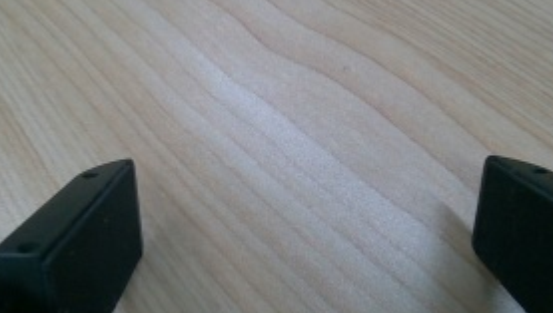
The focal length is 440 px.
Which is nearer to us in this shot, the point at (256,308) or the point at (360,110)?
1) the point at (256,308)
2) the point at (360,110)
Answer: 1
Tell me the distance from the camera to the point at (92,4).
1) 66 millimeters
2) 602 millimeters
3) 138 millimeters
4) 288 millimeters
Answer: 3
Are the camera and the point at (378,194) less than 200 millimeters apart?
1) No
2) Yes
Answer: 2
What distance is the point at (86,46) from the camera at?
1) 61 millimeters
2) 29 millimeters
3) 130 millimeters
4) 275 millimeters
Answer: 3
